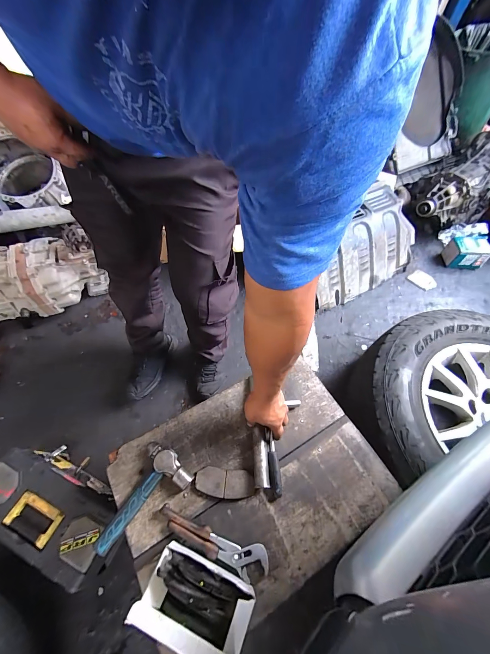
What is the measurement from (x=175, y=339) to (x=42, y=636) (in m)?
0.81

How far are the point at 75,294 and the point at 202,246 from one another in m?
0.78

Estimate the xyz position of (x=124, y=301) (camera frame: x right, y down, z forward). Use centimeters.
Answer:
(-35.9, -7.6, 78.8)

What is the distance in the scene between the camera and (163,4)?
0.14 metres

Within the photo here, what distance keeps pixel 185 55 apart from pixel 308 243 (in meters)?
0.15

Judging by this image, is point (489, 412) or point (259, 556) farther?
point (489, 412)

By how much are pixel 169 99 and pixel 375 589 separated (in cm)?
44.1

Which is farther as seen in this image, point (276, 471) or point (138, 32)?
point (276, 471)

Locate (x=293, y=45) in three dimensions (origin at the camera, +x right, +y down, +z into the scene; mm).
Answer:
(23, -135, 128)

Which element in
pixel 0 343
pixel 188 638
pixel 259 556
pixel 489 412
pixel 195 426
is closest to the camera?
pixel 188 638

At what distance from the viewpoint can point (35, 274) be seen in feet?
2.99

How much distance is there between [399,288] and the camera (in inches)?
50.25

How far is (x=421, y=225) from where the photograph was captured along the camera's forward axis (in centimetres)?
150.5

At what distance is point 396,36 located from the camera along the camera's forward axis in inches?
5.22

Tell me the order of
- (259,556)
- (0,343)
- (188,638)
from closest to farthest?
(188,638) → (259,556) → (0,343)

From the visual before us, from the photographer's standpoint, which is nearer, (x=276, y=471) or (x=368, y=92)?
(x=368, y=92)

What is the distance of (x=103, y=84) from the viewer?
0.22 meters

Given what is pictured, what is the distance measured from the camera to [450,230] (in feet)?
4.45

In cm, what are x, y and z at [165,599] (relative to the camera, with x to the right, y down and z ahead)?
(-13.2, 45.2, 44.1)

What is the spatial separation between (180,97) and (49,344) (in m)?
1.16

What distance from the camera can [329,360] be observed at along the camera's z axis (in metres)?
1.07

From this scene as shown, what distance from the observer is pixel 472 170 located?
4.244ft

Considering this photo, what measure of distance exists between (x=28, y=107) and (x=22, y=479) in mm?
780
